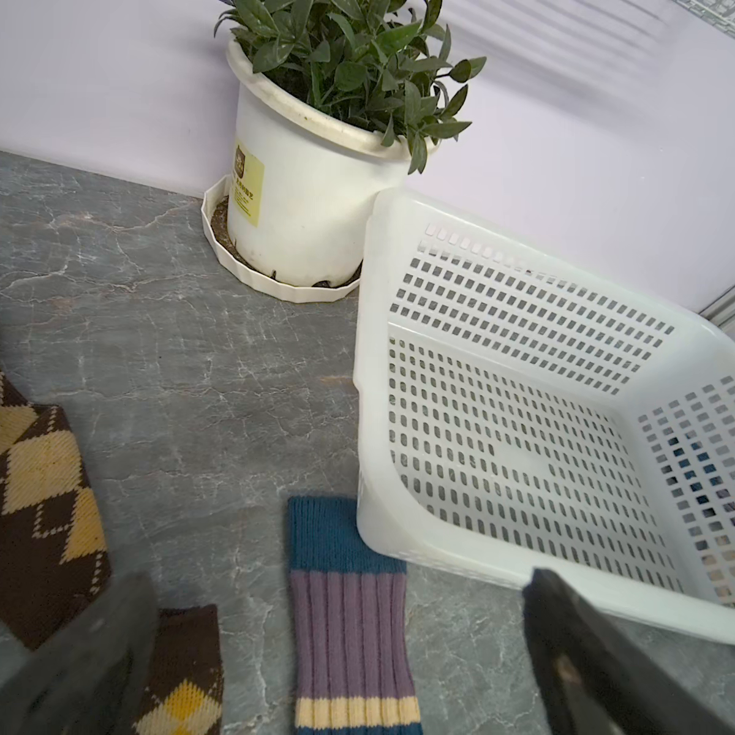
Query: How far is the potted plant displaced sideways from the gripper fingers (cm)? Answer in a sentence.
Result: It's 1.1 cm right.
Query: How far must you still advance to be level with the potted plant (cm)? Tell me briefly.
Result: 23.9 cm more.
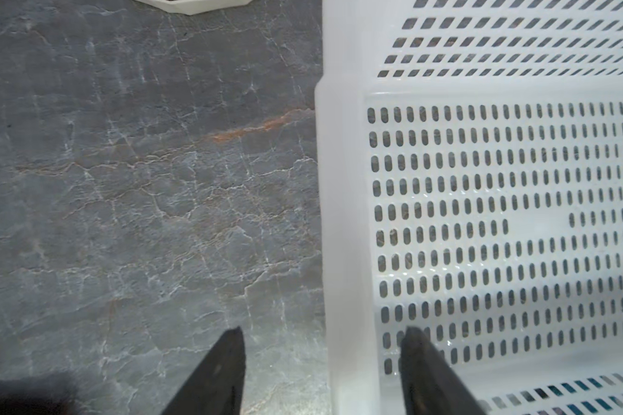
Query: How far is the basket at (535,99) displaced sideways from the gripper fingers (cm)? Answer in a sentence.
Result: It's 15.9 cm right.
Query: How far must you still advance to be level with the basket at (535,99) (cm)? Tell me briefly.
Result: 16.0 cm more.
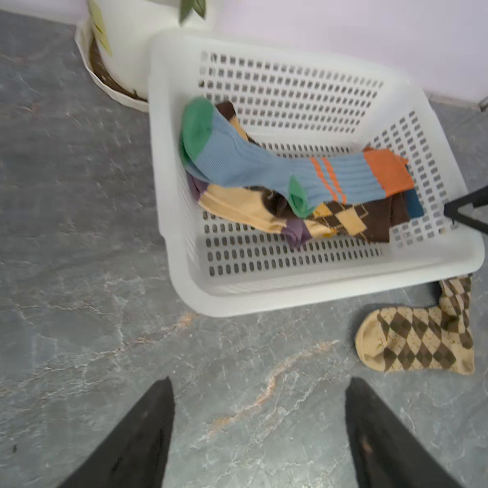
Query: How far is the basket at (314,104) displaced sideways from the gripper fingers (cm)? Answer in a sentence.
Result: It's 8.0 cm right.
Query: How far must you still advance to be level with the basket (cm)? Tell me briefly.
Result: 33.4 cm more.
